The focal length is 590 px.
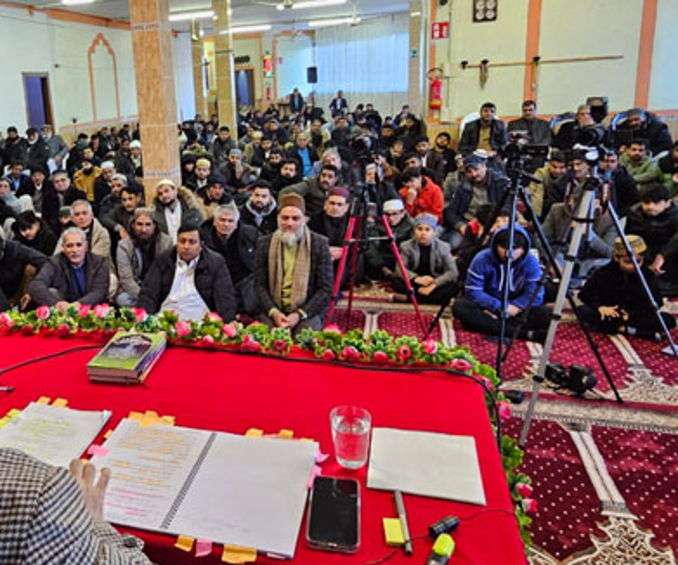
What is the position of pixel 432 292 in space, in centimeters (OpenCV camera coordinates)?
(68, 4, 508)

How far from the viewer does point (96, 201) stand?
676cm

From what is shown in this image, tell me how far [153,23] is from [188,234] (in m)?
2.70

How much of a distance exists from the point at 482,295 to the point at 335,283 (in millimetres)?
1128

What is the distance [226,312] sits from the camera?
3.71 m

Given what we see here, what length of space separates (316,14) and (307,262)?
15.3 m

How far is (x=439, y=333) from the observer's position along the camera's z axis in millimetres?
4520

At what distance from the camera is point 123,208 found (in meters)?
5.18

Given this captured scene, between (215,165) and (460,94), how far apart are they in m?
3.93

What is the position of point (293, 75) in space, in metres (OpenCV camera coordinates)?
(-1.73, -7.54, 20.86)

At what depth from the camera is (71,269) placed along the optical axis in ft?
12.6

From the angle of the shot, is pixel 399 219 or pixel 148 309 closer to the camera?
pixel 148 309

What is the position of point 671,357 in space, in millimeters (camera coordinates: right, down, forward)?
(1937, 415, 4225)

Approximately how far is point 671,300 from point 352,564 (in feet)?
15.0

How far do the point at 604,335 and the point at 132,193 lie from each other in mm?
3938

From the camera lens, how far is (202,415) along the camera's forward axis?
5.55 ft

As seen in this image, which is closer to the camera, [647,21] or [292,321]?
[292,321]

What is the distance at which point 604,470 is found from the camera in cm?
305

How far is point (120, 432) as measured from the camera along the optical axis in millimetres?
1557

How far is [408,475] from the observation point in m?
1.52

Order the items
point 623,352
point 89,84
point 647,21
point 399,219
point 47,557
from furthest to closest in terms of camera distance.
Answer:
point 89,84, point 647,21, point 399,219, point 623,352, point 47,557

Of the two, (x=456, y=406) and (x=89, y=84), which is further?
(x=89, y=84)

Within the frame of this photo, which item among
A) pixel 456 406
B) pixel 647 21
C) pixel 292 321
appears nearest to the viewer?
pixel 456 406
